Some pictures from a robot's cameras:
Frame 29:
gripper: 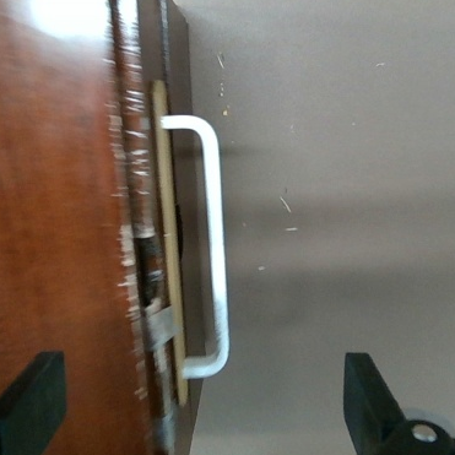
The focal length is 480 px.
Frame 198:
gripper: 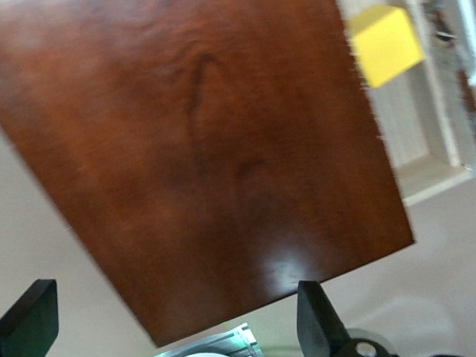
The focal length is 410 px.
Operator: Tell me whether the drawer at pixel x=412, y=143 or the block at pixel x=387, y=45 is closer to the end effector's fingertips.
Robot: the block
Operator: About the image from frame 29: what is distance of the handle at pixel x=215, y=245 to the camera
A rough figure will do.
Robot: about 11 inches
